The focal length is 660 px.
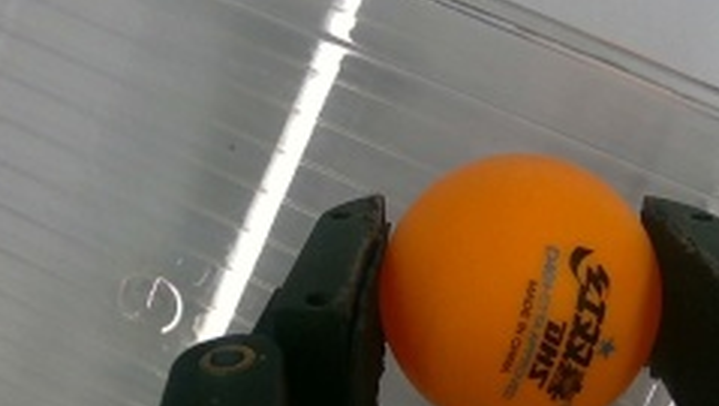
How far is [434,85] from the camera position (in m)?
0.15

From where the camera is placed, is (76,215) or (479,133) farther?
(76,215)

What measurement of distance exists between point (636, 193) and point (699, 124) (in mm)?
21

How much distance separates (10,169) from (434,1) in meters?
0.12

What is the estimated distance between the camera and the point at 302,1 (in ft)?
0.54

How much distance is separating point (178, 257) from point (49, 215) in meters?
0.04

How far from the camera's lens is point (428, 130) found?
6.12 inches

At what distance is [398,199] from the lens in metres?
0.16

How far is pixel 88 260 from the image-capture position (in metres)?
0.18

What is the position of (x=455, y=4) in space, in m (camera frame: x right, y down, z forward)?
(0.023, -0.047, 0.154)

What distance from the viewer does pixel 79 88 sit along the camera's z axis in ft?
0.59

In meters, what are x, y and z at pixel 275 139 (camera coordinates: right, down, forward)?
(-0.020, -0.015, 0.165)

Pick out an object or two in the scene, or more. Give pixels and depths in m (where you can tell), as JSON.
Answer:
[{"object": "tray", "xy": [46, 148], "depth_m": 0.182}, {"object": "ball", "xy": [518, 296]}]

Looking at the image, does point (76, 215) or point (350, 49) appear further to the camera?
point (76, 215)

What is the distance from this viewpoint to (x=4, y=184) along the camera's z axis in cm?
18.6

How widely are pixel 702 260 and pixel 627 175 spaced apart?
2.90 inches

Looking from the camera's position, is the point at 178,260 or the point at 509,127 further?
the point at 178,260

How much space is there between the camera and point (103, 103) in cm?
17.7
